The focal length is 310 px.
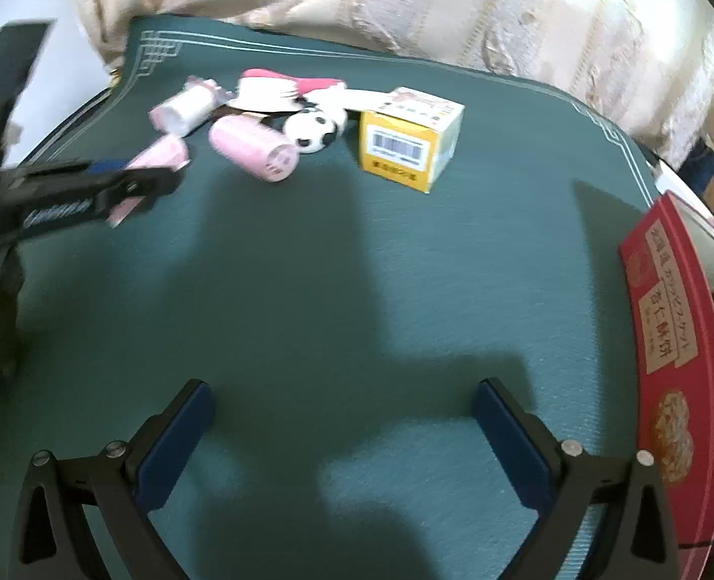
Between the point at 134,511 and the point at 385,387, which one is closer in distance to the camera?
the point at 134,511

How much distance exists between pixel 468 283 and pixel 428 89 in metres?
0.246

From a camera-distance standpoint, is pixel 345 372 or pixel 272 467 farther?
pixel 345 372

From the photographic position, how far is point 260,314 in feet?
0.435

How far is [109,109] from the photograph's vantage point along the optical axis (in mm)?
301

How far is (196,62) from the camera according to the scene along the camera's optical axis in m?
0.332

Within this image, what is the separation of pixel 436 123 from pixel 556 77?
36.6 cm

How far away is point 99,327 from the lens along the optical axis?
0.124 metres

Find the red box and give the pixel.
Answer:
(673, 351)

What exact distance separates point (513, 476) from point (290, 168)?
0.188 metres

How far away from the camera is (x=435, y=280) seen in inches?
5.70

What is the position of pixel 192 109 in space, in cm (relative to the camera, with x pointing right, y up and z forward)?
(-13.7, 15.3, 20.3)

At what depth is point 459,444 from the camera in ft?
0.346

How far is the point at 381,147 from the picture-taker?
164 mm

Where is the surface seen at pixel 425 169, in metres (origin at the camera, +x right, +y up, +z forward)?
(0.038, 0.067, 0.161)

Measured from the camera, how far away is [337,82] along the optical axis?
0.228 metres

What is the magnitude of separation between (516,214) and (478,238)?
0.040 meters

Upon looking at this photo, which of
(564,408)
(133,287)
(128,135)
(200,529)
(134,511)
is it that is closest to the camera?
(134,511)
